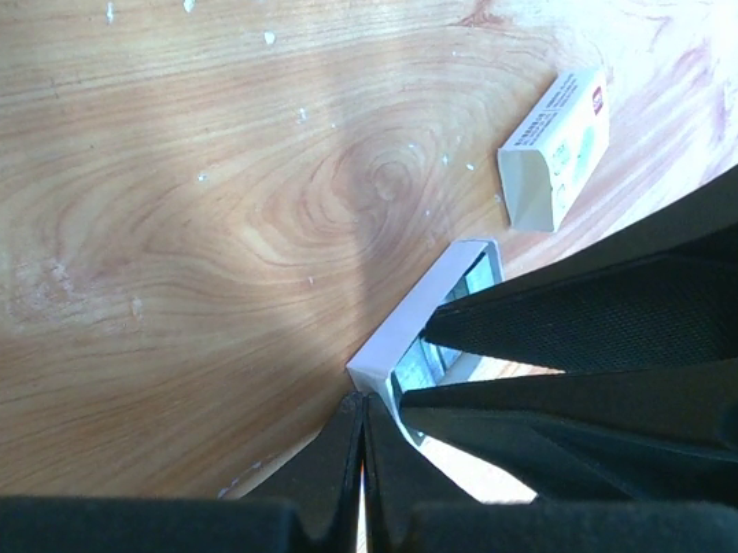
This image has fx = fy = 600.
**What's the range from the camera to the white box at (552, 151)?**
About 18.1 cm.

